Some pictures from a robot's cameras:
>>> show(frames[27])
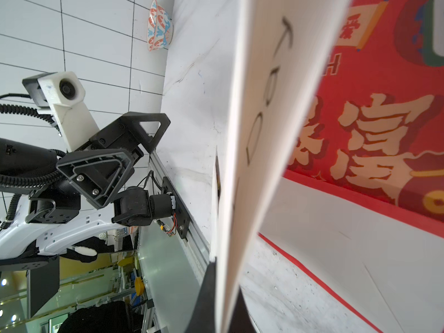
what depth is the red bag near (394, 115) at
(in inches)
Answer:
5.6in
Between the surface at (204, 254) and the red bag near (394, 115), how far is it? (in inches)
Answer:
15.0in
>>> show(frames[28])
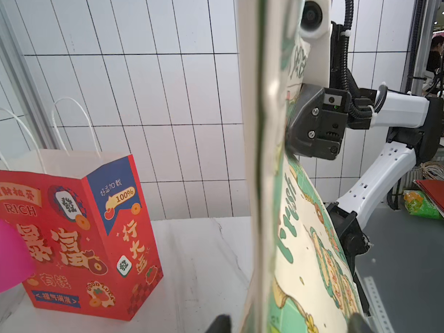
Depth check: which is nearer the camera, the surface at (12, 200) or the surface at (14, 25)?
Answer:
the surface at (12, 200)
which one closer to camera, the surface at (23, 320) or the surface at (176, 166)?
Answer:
the surface at (23, 320)
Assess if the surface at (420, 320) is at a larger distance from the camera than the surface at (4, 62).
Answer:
no
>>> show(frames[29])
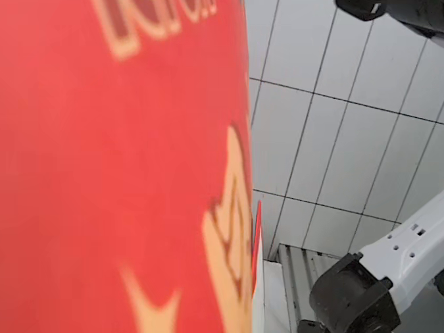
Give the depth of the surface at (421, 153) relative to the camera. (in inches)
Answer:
27.8in
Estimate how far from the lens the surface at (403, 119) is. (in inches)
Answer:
27.2in
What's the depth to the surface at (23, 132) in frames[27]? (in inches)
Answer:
20.1in
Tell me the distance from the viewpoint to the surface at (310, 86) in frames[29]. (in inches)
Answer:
26.7in
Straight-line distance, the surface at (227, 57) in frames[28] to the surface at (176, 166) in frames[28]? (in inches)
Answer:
12.8in
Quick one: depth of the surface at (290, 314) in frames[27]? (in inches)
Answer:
9.2in
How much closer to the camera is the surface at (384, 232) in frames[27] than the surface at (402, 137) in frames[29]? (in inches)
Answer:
21.6in
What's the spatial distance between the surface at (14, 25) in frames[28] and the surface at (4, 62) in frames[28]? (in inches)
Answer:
3.3in
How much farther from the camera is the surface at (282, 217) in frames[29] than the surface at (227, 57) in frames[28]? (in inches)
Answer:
4.0in
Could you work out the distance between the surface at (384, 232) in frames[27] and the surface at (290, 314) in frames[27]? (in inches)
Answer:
6.1in
